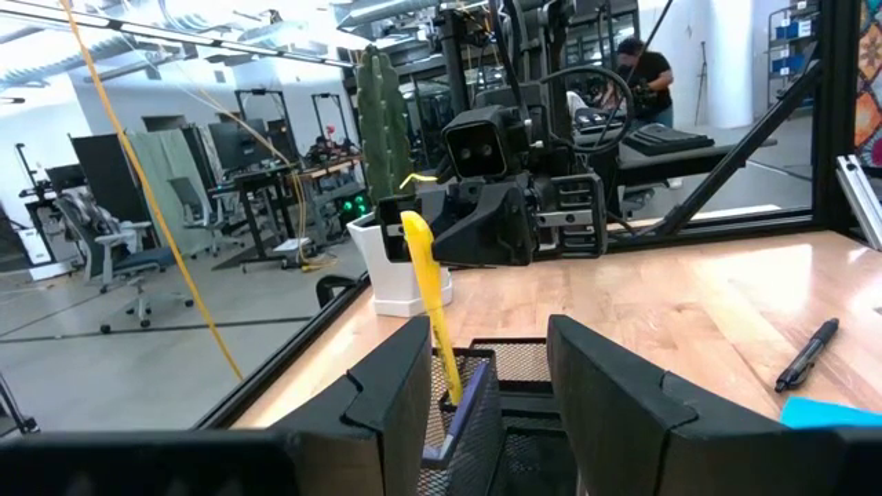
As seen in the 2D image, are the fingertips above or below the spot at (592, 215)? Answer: In the 2D image, the fingertips are below the spot at (592, 215).
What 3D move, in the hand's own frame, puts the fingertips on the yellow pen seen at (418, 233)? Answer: It's 1.1 inches left, 1.3 inches down and 7.1 inches forward in the gripper's frame.
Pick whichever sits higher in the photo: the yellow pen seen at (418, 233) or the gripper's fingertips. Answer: The yellow pen seen at (418, 233) is higher in the photo.
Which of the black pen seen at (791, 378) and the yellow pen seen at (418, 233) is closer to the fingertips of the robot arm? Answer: The yellow pen is closer.
